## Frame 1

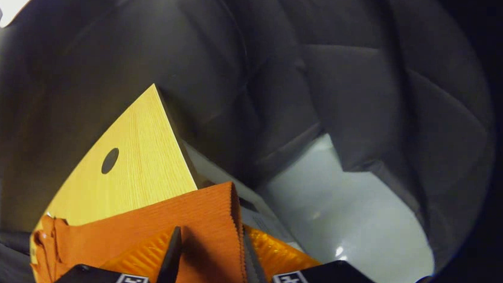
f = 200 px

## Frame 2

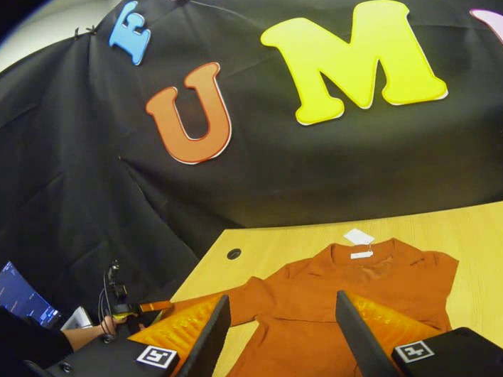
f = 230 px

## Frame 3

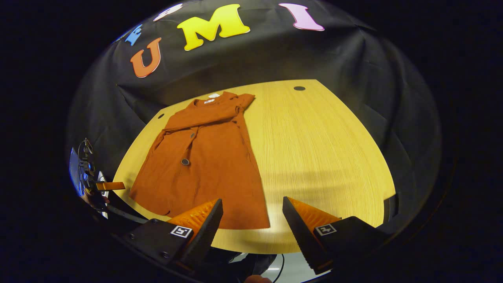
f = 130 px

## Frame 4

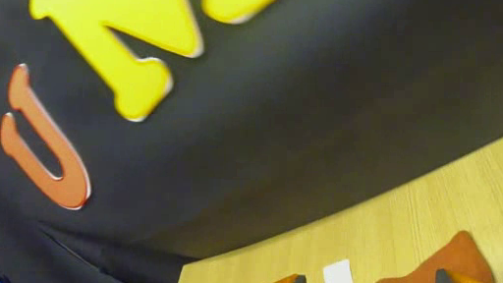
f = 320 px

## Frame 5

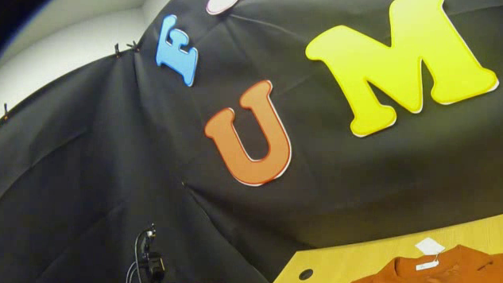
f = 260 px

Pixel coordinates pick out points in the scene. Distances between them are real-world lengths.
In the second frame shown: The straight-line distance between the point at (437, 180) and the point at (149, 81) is 62cm.
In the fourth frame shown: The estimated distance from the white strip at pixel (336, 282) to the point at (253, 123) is 30cm.
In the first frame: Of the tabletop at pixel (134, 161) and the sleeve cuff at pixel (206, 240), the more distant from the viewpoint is the tabletop.
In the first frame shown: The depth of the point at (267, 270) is 8cm.
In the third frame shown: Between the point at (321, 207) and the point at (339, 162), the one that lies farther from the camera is the point at (339, 162).
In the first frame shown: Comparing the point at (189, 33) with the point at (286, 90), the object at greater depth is the point at (286, 90).
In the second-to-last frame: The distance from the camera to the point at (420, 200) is 42cm.
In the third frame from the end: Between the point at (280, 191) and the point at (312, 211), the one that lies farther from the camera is the point at (280, 191).
